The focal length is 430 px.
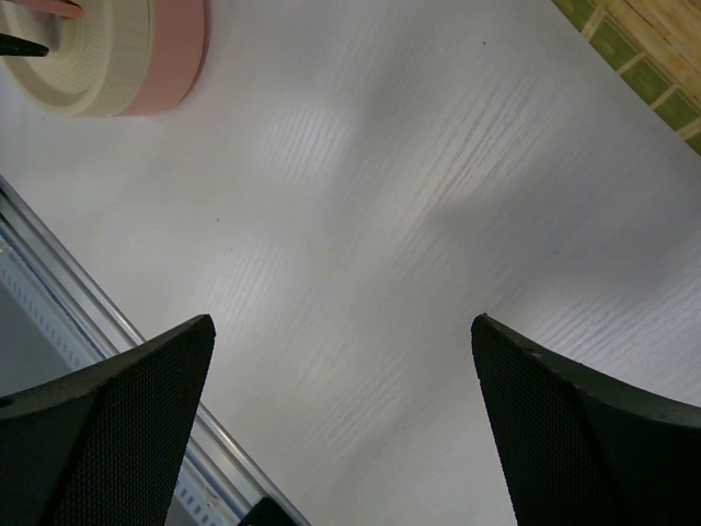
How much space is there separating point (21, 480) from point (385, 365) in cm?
20.0

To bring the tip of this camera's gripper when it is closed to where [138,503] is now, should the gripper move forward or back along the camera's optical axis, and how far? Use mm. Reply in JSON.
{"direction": "back", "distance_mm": 51}

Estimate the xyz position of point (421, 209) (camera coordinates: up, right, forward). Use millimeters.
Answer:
(28, 35, 213)

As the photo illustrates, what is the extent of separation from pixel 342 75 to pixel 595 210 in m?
0.134

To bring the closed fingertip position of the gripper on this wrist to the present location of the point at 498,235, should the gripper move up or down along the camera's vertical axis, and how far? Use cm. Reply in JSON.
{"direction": "up", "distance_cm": 3.5}

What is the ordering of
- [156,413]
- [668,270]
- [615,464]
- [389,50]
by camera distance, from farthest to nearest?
[389,50] → [668,270] → [156,413] → [615,464]

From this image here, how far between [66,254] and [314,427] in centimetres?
29.7

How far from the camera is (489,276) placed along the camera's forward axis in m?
0.204

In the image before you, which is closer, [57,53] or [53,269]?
[57,53]

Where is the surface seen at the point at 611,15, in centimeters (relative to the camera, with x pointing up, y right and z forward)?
(8.7, 9.0, 14.7)

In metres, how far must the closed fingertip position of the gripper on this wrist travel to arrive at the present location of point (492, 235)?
0.092

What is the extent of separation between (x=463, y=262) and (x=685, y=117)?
100 mm

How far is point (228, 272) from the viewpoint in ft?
0.972

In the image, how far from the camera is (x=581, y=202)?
0.176m

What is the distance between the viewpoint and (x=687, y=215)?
6.26 inches

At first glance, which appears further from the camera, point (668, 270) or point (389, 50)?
point (389, 50)

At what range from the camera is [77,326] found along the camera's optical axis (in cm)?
43.2

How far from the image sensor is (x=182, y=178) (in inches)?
11.59

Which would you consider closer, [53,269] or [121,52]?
[121,52]

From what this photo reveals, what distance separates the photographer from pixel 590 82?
16.3 centimetres

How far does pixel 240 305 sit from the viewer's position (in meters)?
0.299

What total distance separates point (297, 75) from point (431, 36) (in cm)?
7.5

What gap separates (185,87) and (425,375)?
0.222 meters

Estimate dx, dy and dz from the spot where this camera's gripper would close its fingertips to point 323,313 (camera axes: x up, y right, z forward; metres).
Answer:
(-0.009, -0.013, 0.114)

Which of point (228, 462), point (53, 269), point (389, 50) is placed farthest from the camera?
point (53, 269)

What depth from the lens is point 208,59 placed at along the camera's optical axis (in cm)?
25.4

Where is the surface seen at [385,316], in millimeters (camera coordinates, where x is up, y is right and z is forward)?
(-28, 19, 240)
